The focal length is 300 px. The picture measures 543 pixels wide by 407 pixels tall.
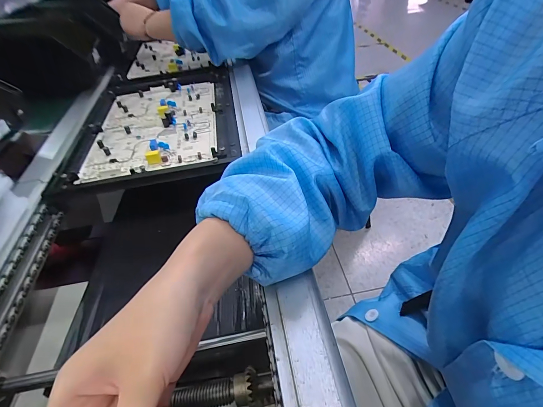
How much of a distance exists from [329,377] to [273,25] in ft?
1.953

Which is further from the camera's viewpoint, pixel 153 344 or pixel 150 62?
pixel 150 62

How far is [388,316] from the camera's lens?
0.409 meters

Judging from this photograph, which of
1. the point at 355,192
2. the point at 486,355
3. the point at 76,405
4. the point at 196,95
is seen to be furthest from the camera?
the point at 196,95

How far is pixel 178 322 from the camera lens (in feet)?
0.557

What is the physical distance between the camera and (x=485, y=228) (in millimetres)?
192

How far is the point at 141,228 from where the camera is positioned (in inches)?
18.37

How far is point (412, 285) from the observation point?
1.425 feet

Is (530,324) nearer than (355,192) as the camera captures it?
Yes

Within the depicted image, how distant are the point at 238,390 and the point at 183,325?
15.1cm

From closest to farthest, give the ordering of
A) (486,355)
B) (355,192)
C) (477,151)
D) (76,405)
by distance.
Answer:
(76,405) → (477,151) → (486,355) → (355,192)

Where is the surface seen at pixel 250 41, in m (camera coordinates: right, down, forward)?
(-0.042, -0.319, 0.594)

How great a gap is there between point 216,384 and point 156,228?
0.264 meters

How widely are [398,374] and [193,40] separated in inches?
25.39

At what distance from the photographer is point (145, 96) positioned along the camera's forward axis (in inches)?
23.57

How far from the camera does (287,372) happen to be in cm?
22.1

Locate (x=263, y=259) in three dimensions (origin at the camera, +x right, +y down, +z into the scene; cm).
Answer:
(-0.6, 4.4, 24.0)

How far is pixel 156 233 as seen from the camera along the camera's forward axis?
18.65 inches

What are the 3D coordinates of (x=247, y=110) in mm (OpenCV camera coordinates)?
(-42, -166, 537)

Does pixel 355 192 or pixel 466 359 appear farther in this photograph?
pixel 355 192

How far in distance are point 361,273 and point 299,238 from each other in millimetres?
944

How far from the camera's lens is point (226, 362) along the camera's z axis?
1.062 feet

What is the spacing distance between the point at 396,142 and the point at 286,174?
3.77 inches
